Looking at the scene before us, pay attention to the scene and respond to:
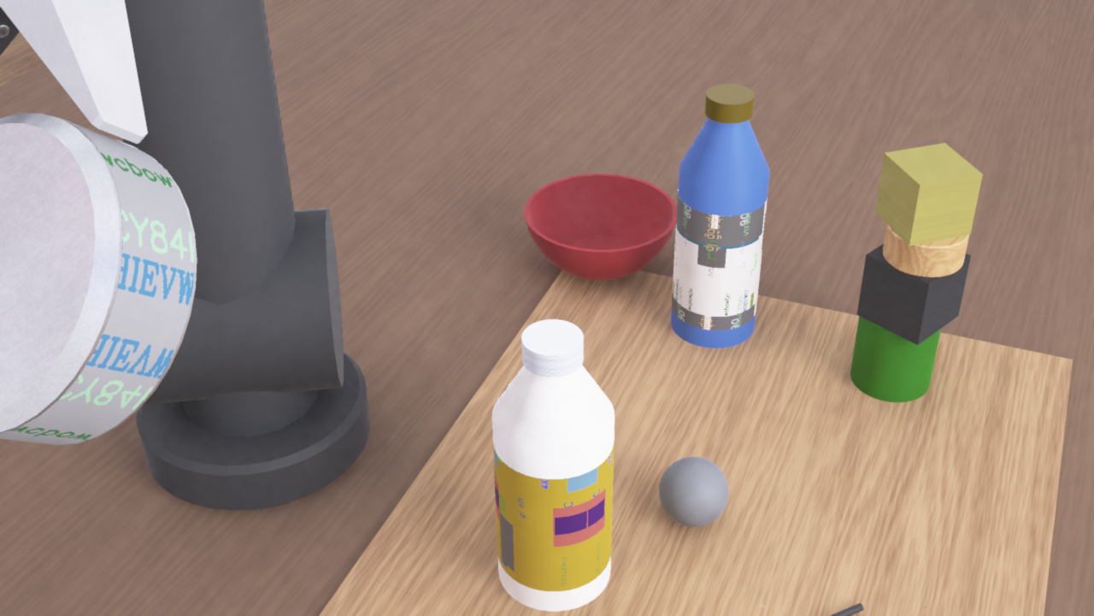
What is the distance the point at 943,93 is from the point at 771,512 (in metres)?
0.606

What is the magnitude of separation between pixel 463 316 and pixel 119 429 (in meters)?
0.245

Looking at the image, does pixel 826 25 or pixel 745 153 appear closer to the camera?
pixel 745 153

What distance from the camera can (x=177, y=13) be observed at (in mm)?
610

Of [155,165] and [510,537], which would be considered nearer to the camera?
[155,165]

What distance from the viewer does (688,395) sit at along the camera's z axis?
851 mm

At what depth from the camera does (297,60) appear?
4.247ft

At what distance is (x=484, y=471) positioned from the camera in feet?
2.600

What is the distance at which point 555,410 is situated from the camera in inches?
25.04

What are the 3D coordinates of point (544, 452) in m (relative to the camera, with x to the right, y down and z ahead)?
(-0.001, 0.070, 0.638)

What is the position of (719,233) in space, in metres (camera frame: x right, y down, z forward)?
(0.111, -0.047, 0.841)

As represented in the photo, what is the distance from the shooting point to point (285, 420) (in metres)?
0.777

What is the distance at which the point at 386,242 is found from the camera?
1014 millimetres

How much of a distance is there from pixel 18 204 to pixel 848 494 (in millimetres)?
556

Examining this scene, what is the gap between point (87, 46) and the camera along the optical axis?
350 mm

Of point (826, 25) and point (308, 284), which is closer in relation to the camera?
point (308, 284)

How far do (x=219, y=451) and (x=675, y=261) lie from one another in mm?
323
